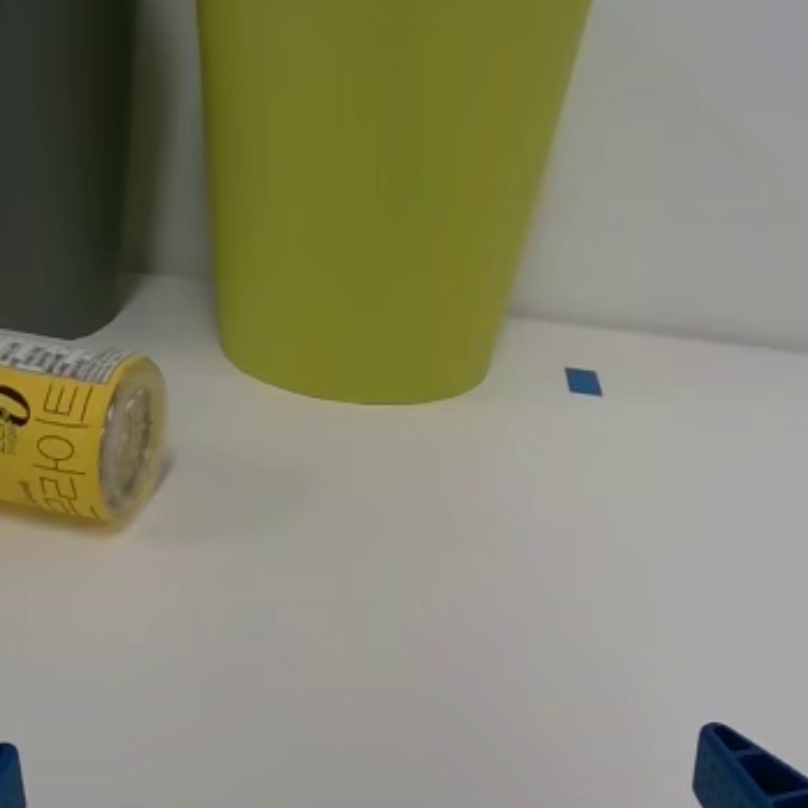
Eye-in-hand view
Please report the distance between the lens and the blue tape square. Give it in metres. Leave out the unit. 0.531
